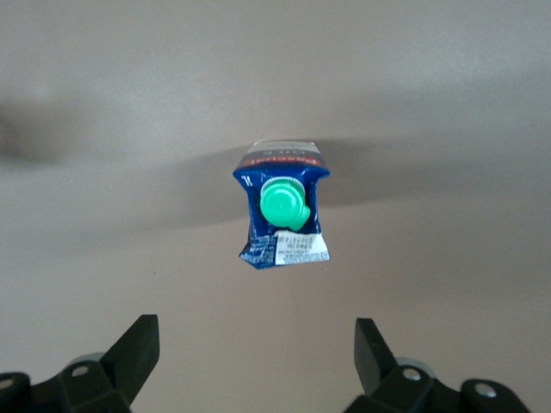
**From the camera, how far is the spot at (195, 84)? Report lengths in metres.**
0.388 m

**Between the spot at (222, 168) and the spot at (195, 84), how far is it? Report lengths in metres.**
0.102 m

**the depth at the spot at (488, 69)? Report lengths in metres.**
0.378 m

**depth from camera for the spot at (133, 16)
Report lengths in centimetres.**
36.8 cm

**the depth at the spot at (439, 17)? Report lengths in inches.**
14.3 in

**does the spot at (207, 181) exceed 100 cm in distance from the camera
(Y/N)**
N

